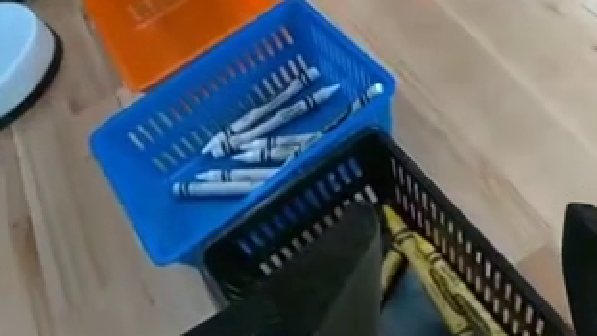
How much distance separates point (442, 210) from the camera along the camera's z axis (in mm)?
292

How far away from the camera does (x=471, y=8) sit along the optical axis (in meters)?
0.42

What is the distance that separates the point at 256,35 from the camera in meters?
0.40

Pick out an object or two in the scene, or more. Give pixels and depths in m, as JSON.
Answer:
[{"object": "black basket", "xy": [440, 294], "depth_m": 0.311}]

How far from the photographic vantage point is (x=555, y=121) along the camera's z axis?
0.35m

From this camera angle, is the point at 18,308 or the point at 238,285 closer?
the point at 238,285

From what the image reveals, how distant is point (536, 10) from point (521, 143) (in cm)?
10.8

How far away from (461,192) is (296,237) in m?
0.10

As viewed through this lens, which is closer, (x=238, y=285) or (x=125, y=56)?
(x=238, y=285)

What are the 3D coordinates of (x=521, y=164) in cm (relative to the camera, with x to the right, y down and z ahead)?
(12.8, -0.2, 34.2)

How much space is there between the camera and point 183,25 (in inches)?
20.08

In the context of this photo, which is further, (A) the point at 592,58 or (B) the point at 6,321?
(B) the point at 6,321

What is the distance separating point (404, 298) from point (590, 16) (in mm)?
221

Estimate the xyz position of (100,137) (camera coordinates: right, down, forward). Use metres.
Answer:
(-0.111, -0.019, 0.389)

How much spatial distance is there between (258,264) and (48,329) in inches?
5.57

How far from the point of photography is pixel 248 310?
0.07 m

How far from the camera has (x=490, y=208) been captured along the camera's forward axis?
1.101ft

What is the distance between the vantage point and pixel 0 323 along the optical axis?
418 millimetres
